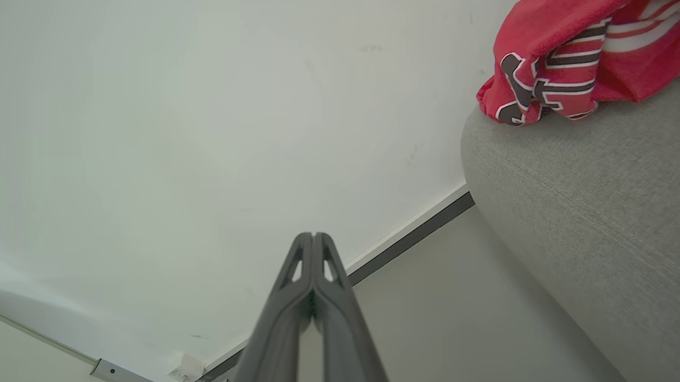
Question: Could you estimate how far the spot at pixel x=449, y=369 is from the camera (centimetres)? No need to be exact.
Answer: approximately 52 cm

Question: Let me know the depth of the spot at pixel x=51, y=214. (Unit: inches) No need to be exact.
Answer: approximately 26 in

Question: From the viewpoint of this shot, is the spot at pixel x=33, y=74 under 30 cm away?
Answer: nope

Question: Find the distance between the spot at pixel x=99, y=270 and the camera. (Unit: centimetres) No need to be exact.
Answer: approximately 74 cm

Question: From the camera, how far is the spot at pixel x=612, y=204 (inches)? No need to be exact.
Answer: approximately 8 in

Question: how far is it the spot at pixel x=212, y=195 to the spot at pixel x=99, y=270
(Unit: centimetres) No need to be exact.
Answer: approximately 41 cm

